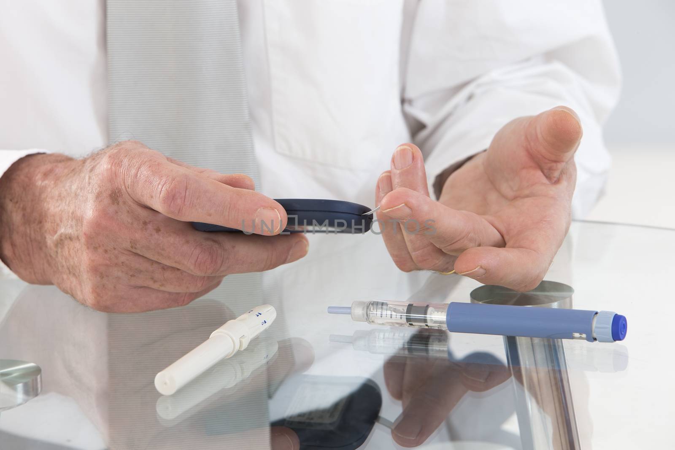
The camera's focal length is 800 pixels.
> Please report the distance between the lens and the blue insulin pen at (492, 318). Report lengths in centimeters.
40.4 cm
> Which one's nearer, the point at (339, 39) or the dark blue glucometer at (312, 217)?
the dark blue glucometer at (312, 217)
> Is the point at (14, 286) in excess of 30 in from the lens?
no
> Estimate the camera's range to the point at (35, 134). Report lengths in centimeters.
59.8 cm
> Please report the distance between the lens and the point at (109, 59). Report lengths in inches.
22.8 in
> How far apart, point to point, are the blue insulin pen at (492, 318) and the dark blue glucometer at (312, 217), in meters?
0.110 m
